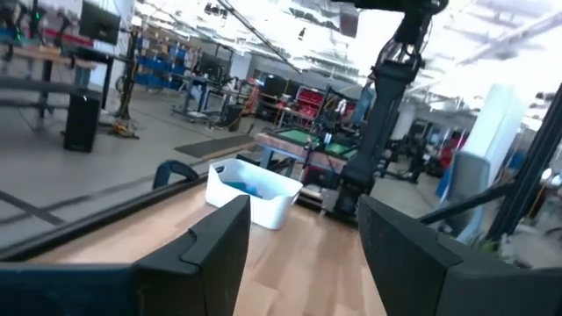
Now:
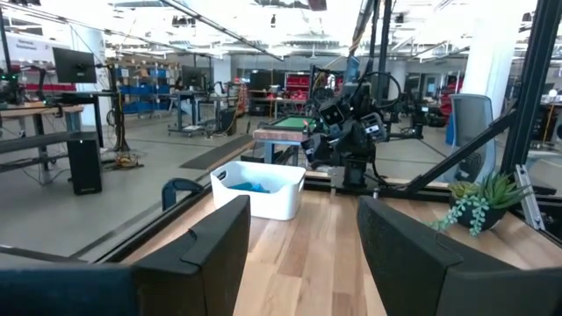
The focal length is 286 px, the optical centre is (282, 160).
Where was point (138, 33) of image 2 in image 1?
[169, 9]
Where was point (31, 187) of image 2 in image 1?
[22, 130]
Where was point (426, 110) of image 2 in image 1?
[427, 158]
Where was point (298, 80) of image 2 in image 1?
[310, 96]
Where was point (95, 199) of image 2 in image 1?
[82, 158]
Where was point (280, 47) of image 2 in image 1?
[301, 60]
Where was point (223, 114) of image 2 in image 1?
[230, 109]
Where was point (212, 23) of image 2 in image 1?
[243, 19]
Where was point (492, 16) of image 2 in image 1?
[508, 86]
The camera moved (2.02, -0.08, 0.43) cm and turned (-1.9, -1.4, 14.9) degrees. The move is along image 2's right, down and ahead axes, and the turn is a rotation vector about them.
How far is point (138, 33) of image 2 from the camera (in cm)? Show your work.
Same point in image 1: (169, 9)
Lens distortion: small
With the camera's turn undone = (169, 9) rotated by (1.9, 1.4, -14.9) degrees = (139, 32)
Shift in x = 139 - 138 = 1 px, too small to triangulate
Depth by eye ≈ 508.8 cm
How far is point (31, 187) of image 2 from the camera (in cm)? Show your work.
Same point in image 1: (22, 130)
Lens distortion: small
With the camera's turn undone = (22, 130) rotated by (1.9, 1.4, -14.9) degrees = (34, 187)
Shift in x = 34 - 31 = 3 px, too small to triangulate
Depth by eye ≈ 320.6 cm
